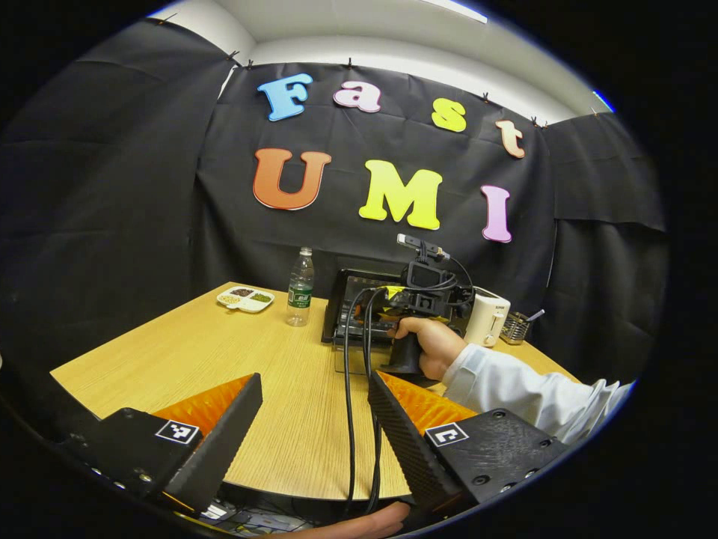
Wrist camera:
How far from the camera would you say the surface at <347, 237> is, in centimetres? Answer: 90 cm
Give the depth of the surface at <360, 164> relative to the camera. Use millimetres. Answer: 883 mm
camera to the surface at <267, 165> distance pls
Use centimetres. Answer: 81 cm
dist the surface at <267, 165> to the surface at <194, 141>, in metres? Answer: 0.33 m
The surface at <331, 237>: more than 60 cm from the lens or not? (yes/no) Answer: yes
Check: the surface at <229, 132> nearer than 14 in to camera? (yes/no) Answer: no
